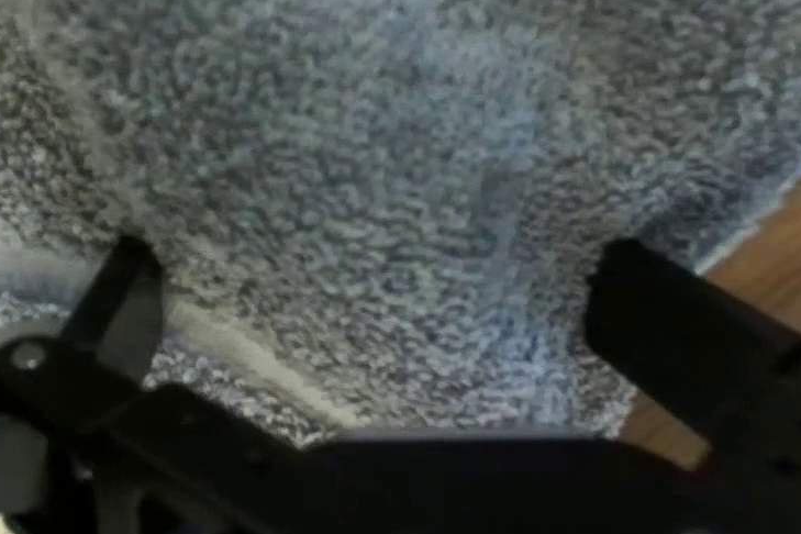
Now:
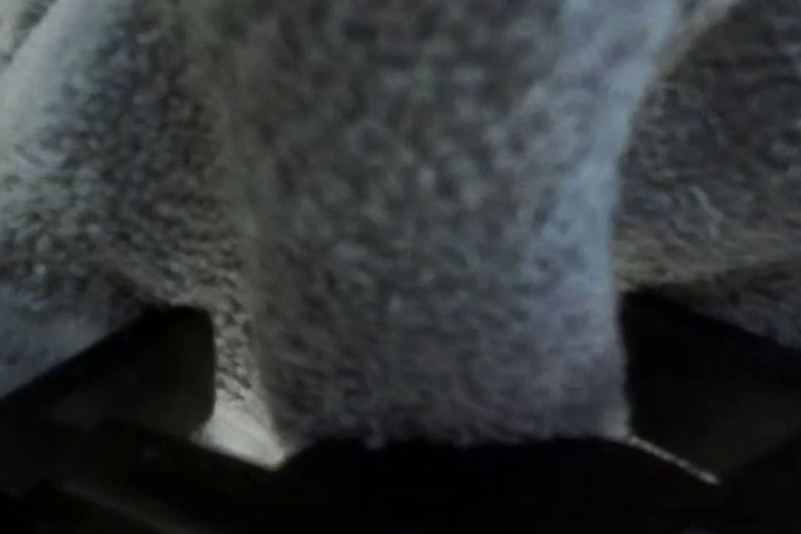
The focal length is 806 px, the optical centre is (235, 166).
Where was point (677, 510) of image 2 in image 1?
on the gripper
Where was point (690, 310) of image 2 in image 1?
on the gripper
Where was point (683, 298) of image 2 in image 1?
on the gripper
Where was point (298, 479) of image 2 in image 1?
on the gripper
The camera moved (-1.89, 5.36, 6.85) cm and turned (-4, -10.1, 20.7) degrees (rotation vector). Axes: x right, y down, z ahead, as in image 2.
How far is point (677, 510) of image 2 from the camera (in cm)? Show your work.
In image 1: it moves with the camera, so can't triangulate
Estimated depth: about 7.4 cm
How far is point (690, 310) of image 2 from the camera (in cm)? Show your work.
In image 1: it moves with the camera, so can't triangulate
Estimated depth: about 11.6 cm
